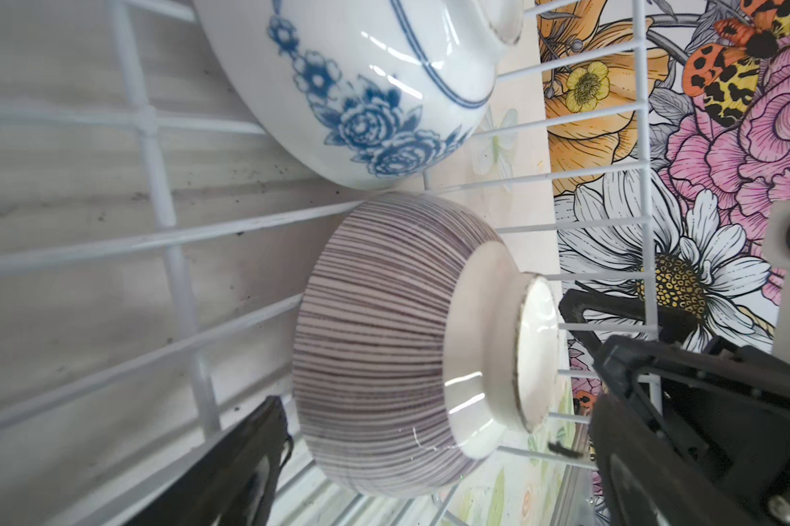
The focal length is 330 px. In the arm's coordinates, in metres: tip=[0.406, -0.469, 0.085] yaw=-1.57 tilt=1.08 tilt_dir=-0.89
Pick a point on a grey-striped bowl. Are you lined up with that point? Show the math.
Grey-striped bowl: pixel (389, 348)
Where the gripper would land if lowered vertically: (437, 419)
Error right in the image ≈ -0.010 m
Error up in the image ≈ 0.019 m
Image right, in the arm's axes = (cos(yaw), sin(yaw)) = (cos(-1.57), sin(-1.57)) = (0.001, -1.000)
Image up, in the arm's axes = (-sin(yaw), cos(yaw)) = (1.000, 0.001)
Move = error right × image right + error up × image up = -0.010 × (0.001, -1.000) + 0.019 × (1.000, 0.001) = (0.019, 0.010) m
Target = tip + move = (0.406, -0.469) + (0.019, 0.010) = (0.425, -0.459) m
Distance to move = √(0.019² + 0.010²) = 0.021 m
Lined up (within 0.02 m)? 0.021 ≥ 0.02, so no
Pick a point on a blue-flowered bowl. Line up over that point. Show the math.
Blue-flowered bowl: pixel (369, 57)
Where the gripper would land if lowered vertically: (437, 419)
Error right in the image ≈ -0.028 m
Error up in the image ≈ 0.088 m
Image right, in the arm's axes = (cos(yaw), sin(yaw)) = (cos(-1.57), sin(-1.57)) = (0.001, -1.000)
Image up, in the arm's axes = (-sin(yaw), cos(yaw)) = (1.000, 0.001)
Move = error right × image right + error up × image up = -0.028 × (0.001, -1.000) + 0.088 × (1.000, 0.001) = (0.088, 0.028) m
Target = tip + move = (0.406, -0.469) + (0.088, 0.028) = (0.494, -0.441) m
Distance to move = √(0.088² + 0.028²) = 0.092 m
Lined up already (within 0.02 m)? 0.092 ≥ 0.02, so no
